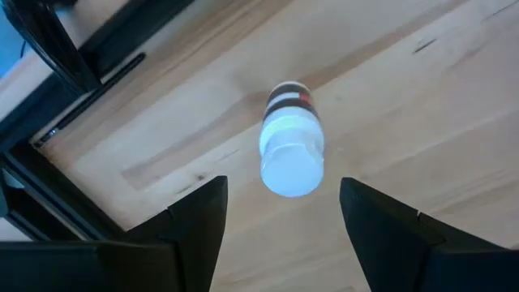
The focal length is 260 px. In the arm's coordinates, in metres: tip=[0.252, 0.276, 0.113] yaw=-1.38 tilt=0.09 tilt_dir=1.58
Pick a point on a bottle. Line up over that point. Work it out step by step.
Bottle: pixel (292, 150)
Spot straight below the gripper: (285, 188)
Gap right in the picture ≈ 0.002 m
Gap up in the picture ≈ 0.018 m
Picture right, in the arm's axes = (cos(yaw), sin(yaw)) = (cos(-1.38), sin(-1.38)) = (0.190, -0.982)
Picture up, in the arm's axes = (-sin(yaw), cos(yaw)) = (0.982, 0.190)
Move = gap right × picture right + gap up × picture up = 0.002 × (0.190, -0.982) + 0.018 × (0.982, 0.190) = (0.018, 0.001) m
New position = tip + move = (0.252, 0.276) + (0.018, 0.001) = (0.270, 0.277) m
Length of the move = √(0.018² + 0.001²) = 0.018 m
Lined up before the move (within 0.02 m)? 0.018 < 0.02, so yes
